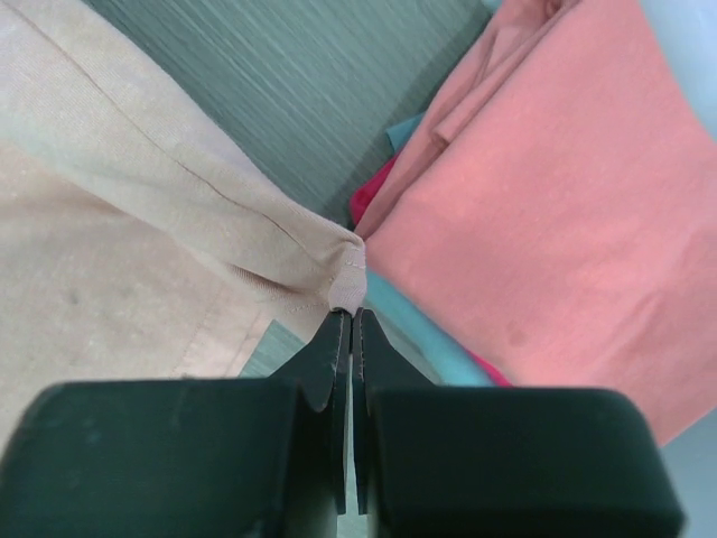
Q1. the camera and point column 698, row 137 less than 200mm apart? Reply YES or NO.
A1. NO

Q2. Looking at this photo, what's the depth of point column 482, row 83?
A2. About 244mm from the camera.

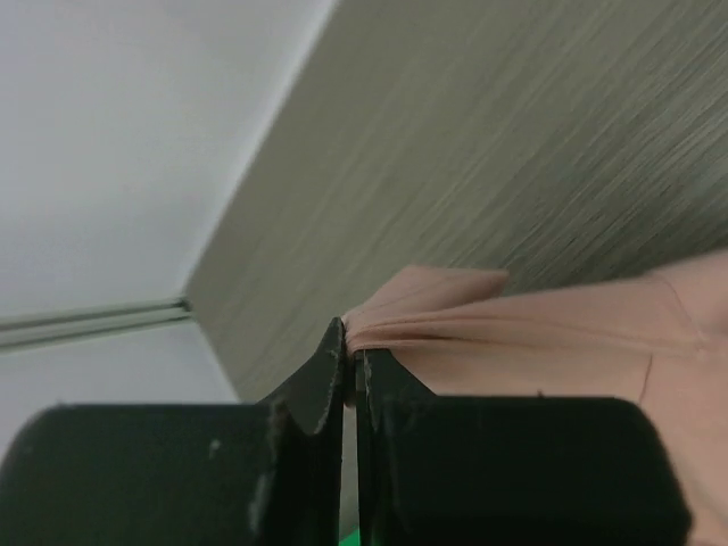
Q3. the camera and point column 180, row 96 less than 200mm apart? Reply YES or NO.
A3. NO

Q4. Looking at this photo, what's the depth of point column 241, row 88?
A4. About 432mm from the camera.

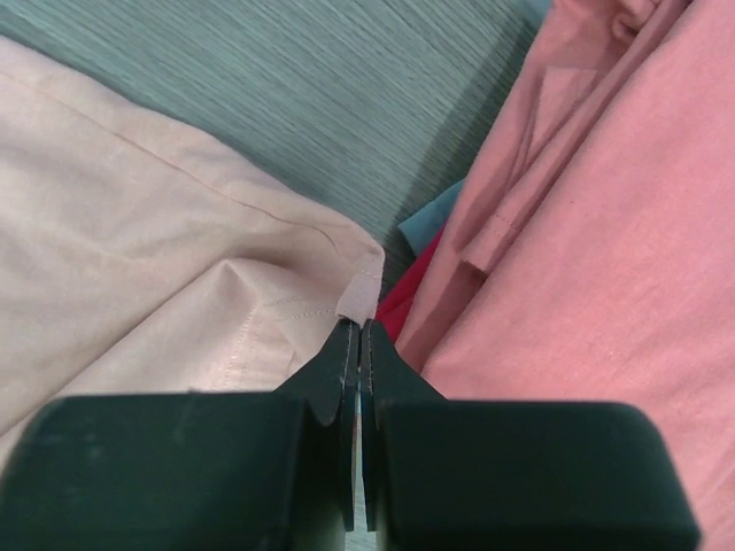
Q5. the camera and point column 509, row 130 less than 400mm apart? Reply YES or NO.
A5. YES

Q6. Looking at this photo, what's the depth of point column 80, row 217?
A6. About 174mm from the camera.

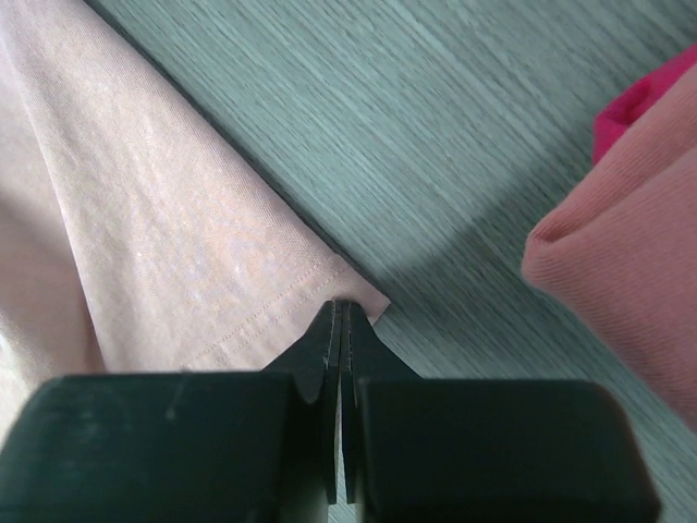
Q7. the camera and point column 361, row 282 less than 120mm apart? Reply YES or NO.
A7. NO

Q8. Looking at this photo, what's the depth of point column 271, row 50?
A8. About 143mm from the camera.

